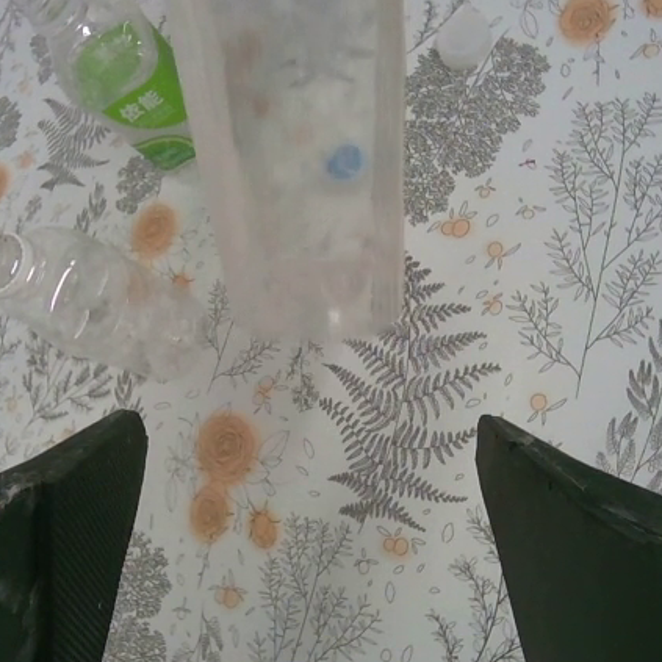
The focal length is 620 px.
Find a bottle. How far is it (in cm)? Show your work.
Location: (115, 64)
Opposite edges: (71, 96), (153, 29)
Size in the image = √((153 - 71)² + (96 - 29)²) = 106 px
True size ≈ 6.2 cm
Distance = focal length × true size / size in the image = 620 × 6.2 / 106 = 36.3 cm
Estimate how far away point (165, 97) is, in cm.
36.6
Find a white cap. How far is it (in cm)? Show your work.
Location: (462, 38)
Opposite edges: (445, 64), (485, 17)
Size in the image = √((485 - 445)² + (64 - 17)²) = 62 px
True size ≈ 3.8 cm
Distance = focal length × true size / size in the image = 620 × 3.8 / 62 = 38.0 cm
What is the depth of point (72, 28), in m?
0.327
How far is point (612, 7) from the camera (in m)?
0.347
